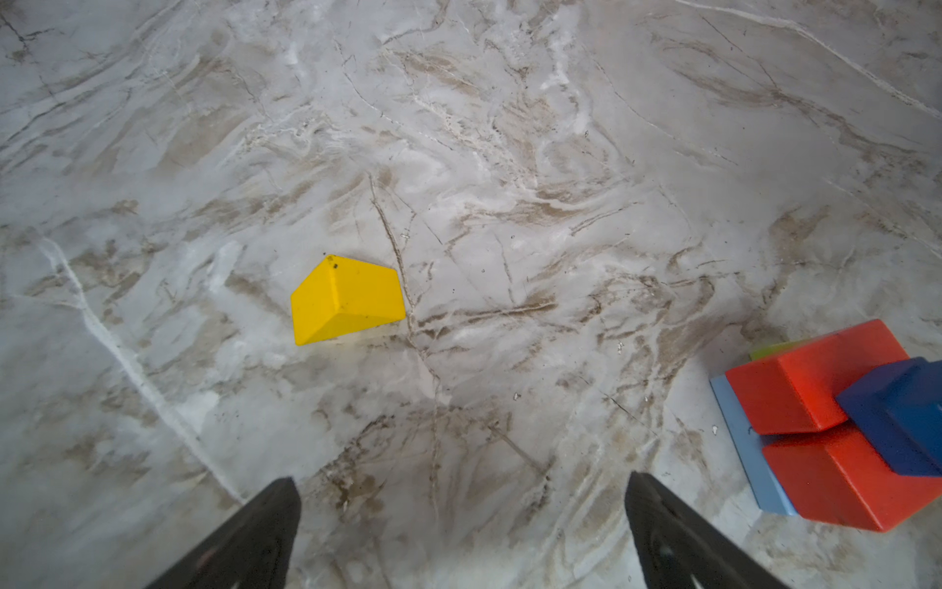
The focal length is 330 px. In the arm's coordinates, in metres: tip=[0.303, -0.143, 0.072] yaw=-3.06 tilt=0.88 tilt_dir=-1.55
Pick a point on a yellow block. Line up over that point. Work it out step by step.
Yellow block: at (348, 299)
Spot straight below the gripper: (452, 487)
Error right in the image ≈ -0.050 m
Error up in the image ≈ 0.075 m
Image right, in the arm's axes = (cos(yaw), sin(yaw)) = (cos(-3.06), sin(-3.06)) = (-0.997, -0.082)
Image up, in the arm's axes = (-sin(yaw), cos(yaw)) = (0.082, -0.997)
Move = error right * image right + error up * image up = -0.050 * (-0.997, -0.082) + 0.075 * (0.082, -0.997) = (0.056, -0.071) m
Goal = tip + move = (0.303, -0.143) + (0.056, -0.071) = (0.359, -0.214) m
Length of the move = sqrt(0.056^2 + (-0.071)^2) = 0.090 m
Already lined up (within 0.02 m)? 0.090 >= 0.02, so no
